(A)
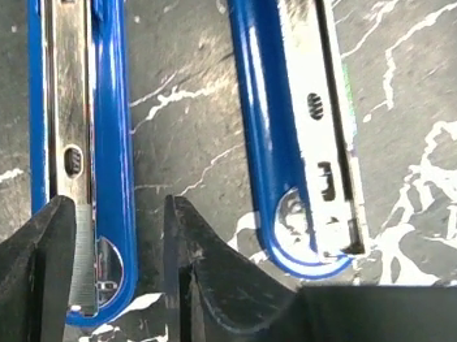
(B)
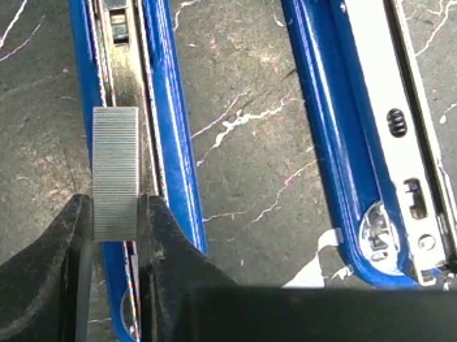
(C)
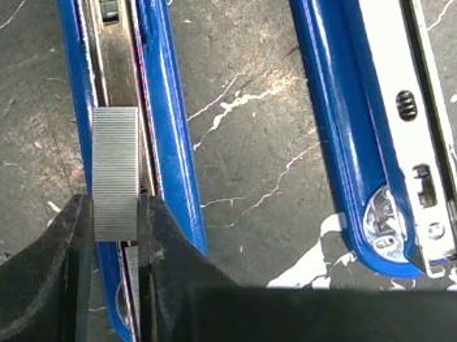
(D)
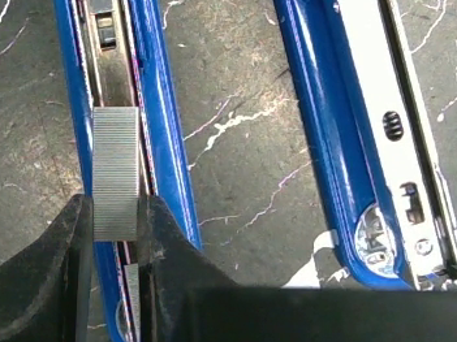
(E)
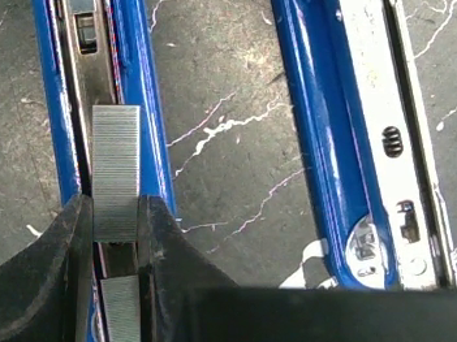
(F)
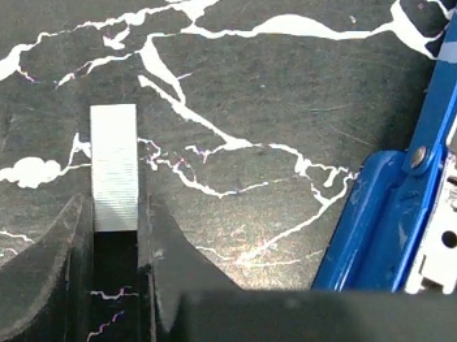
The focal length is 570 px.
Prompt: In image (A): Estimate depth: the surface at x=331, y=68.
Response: 0.181m

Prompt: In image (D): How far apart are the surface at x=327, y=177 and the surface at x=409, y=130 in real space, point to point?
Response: 0.032m

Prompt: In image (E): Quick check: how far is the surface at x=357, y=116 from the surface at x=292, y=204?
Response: 0.043m

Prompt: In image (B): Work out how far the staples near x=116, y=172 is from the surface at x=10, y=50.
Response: 0.076m

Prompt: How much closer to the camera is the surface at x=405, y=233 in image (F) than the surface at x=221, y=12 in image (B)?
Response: 0.056m

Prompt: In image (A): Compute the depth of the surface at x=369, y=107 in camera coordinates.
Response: 0.211m

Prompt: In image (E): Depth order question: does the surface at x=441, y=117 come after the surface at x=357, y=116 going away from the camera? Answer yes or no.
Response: yes

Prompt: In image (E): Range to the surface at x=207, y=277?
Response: 0.091m

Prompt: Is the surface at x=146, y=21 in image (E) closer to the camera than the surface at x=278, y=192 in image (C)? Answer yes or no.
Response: yes

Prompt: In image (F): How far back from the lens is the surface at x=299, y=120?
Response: 0.164m

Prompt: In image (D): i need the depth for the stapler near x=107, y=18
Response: 0.157m

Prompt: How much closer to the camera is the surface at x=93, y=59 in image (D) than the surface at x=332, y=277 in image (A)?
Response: 0.059m

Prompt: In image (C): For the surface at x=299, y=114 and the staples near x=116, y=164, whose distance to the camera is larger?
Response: the surface at x=299, y=114

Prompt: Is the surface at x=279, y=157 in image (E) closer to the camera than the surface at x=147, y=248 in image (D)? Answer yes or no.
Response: no

